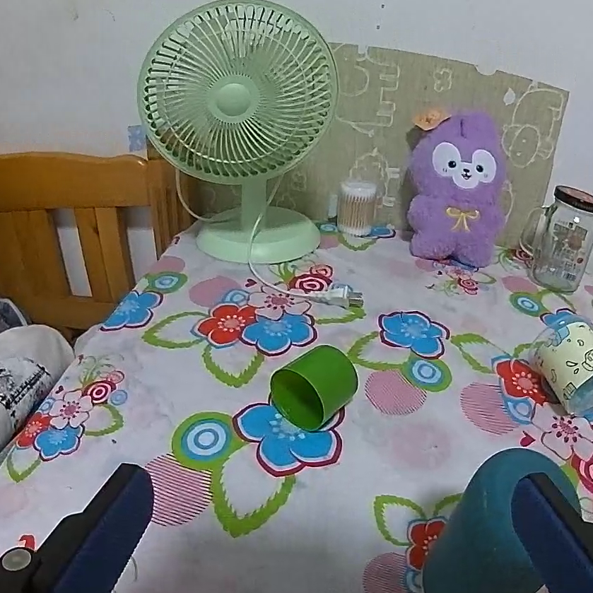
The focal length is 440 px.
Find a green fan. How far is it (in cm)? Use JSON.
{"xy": [241, 114], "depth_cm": 39.3}
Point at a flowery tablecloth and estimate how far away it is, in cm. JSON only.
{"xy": [198, 566], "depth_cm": 23.1}
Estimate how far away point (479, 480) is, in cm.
17.8
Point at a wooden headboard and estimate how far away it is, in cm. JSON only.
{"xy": [57, 220], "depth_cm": 68.4}
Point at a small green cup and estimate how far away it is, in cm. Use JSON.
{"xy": [315, 386], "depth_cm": 30.3}
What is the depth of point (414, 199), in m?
0.58
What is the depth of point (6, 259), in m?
0.71
